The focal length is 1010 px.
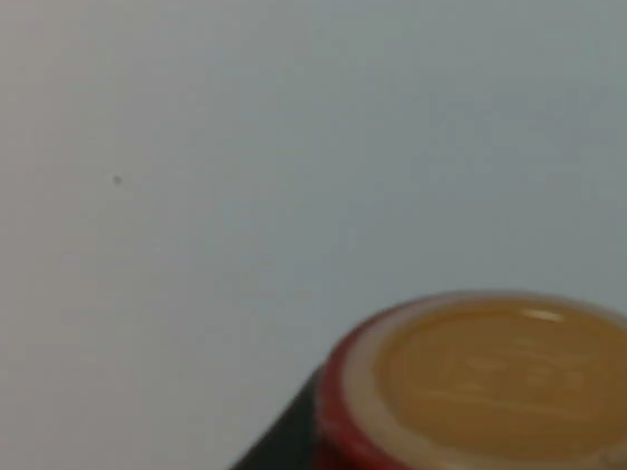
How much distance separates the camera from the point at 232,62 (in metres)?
0.344

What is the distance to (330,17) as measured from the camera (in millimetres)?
336

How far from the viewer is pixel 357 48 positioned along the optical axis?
33.9 centimetres

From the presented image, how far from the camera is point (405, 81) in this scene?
13.48 inches

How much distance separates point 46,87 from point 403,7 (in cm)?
12.2

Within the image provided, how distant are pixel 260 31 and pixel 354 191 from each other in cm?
6.4

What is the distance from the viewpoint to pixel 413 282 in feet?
1.226

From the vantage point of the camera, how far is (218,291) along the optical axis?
370mm

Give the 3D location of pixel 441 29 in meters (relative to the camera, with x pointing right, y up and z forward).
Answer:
(0.043, 0.069, 0.336)

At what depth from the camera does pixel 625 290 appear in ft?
1.239

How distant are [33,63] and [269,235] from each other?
0.096 meters

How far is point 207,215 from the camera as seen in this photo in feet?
1.180

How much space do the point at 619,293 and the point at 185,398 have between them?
0.548 feet

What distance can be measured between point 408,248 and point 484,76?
6.9 cm

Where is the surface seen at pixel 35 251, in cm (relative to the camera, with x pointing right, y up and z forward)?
(-9.4, -0.5, 36.9)

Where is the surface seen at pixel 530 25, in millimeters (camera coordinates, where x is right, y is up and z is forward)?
(73, 72, 336)

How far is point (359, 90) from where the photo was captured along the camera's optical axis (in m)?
0.344
